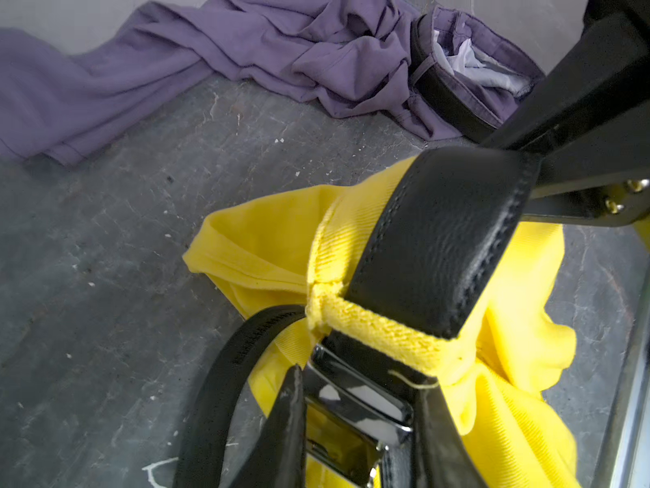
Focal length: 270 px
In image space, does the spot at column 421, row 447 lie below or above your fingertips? below
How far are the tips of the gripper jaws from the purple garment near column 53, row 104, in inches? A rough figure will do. 16 in
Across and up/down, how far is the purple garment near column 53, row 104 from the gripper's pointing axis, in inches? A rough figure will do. left 12 in / up 3 in
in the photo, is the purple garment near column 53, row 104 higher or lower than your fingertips higher
